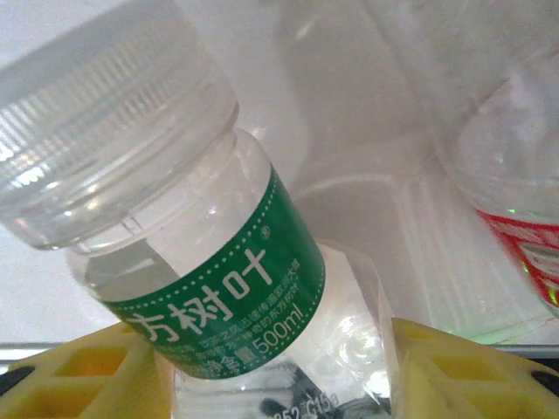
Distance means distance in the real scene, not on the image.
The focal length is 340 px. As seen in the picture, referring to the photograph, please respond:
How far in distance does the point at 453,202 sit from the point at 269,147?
0.233 ft

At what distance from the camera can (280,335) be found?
0.228ft

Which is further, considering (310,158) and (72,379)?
(310,158)

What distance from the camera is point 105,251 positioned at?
0.060 m

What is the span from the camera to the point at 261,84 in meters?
0.099

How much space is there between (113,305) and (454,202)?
0.116 m

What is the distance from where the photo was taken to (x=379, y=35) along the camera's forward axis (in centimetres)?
9.1

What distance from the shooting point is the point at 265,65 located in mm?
96

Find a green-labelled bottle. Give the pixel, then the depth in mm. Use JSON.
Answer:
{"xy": [218, 298], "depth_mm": 62}

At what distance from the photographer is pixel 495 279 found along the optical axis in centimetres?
15.2

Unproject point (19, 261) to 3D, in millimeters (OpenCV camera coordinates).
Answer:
(-110, 22, 144)

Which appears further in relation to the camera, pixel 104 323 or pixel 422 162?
pixel 104 323

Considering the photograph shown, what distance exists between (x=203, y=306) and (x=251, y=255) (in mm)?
13

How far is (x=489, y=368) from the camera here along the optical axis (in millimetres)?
71

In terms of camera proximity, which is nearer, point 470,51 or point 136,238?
point 136,238

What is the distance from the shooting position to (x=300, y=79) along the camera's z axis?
9.9cm

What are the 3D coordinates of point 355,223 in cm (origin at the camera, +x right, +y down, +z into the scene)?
(3.0, 0.5, 13.1)

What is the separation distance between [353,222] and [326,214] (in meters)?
0.011
